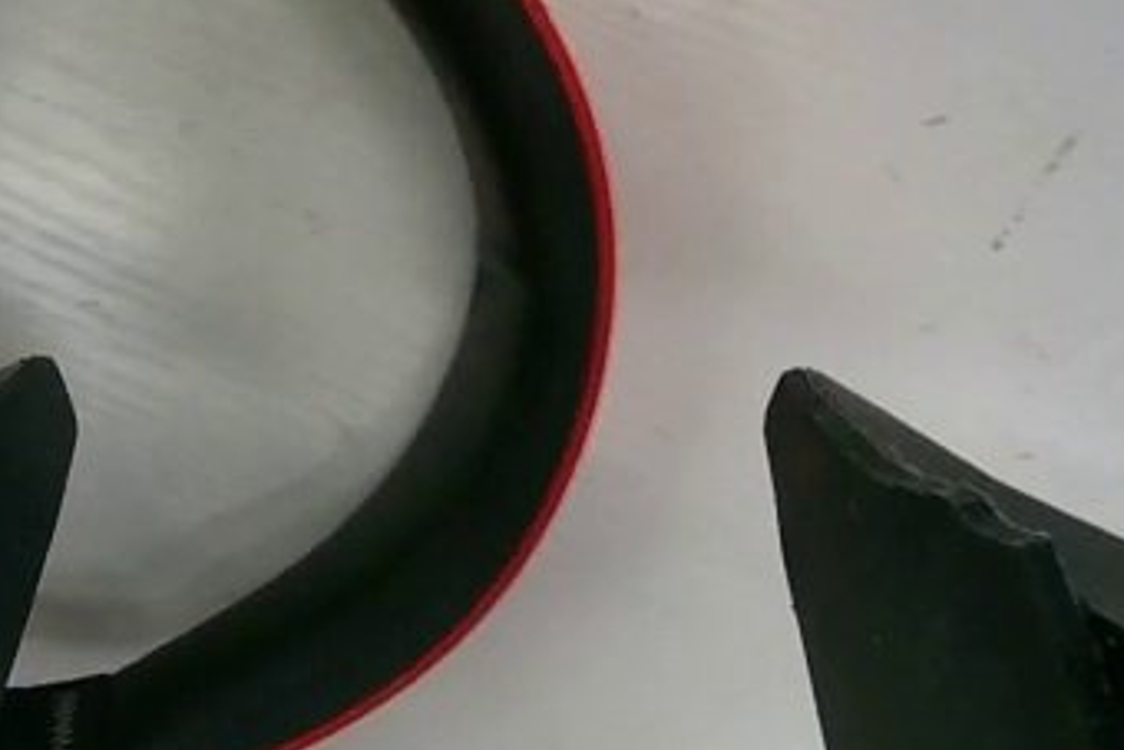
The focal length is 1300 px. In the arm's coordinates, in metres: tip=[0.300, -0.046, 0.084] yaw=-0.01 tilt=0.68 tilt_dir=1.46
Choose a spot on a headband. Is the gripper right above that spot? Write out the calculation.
Headband: at (520, 272)
Where the gripper would land: (398, 262)
Error right in the image ≈ 0.020 m
Error up in the image ≈ 0.000 m
Image right, in the arm's axes = (cos(yaw), sin(yaw)) = (cos(-0.01), sin(-0.01)) = (1.000, -0.010)
Image up, in the arm's axes = (-sin(yaw), cos(yaw)) = (0.010, 1.000)
Move = error right * image right + error up * image up = 0.020 * (1.000, -0.010) + 0.000 * (0.010, 1.000) = (0.020, 0.000) m
Goal = tip + move = (0.300, -0.046) + (0.020, 0.000) = (0.320, -0.046) m
Distance to move = sqrt(0.020^2 + 0.000^2) = 0.02000 m
Lined up (within 0.02 m)? 0.02000 >= 0.02, so no
